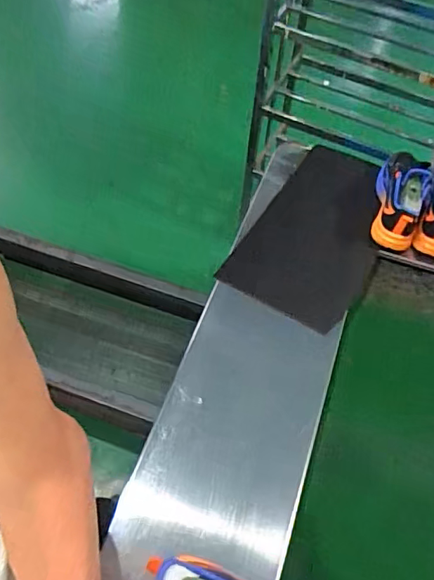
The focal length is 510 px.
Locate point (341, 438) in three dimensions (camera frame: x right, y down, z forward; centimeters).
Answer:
(21.1, 25.1, 84.9)

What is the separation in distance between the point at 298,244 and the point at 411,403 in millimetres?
367

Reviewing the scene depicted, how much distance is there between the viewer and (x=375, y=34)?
130.5cm

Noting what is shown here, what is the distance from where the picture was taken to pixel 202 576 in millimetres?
562

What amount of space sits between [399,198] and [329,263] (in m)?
0.175

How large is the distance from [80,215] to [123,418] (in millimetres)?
1095

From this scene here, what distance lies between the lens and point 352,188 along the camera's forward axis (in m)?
1.052

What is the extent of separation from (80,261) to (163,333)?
320 mm

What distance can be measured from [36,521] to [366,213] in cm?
84.5

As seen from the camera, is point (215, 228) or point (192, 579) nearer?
point (192, 579)

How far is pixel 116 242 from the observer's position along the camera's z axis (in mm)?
2120

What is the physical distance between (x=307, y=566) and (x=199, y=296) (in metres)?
0.842

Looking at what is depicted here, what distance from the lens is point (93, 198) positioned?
2154 mm

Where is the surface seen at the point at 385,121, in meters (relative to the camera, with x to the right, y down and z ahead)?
(0.479, -0.476, 1.466)

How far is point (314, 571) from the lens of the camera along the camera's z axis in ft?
2.273

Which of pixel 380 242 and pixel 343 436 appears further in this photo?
pixel 380 242

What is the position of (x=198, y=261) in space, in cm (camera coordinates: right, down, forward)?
(-7.3, -11.2, 201.9)

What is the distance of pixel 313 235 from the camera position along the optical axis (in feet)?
3.362

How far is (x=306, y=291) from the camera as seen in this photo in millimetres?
972

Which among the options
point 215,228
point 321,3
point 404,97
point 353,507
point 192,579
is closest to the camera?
point 192,579

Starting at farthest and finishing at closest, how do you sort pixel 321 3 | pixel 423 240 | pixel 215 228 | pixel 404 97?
pixel 215 228 → pixel 404 97 → pixel 321 3 → pixel 423 240

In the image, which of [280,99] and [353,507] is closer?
[353,507]

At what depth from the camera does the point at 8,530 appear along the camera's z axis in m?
0.395
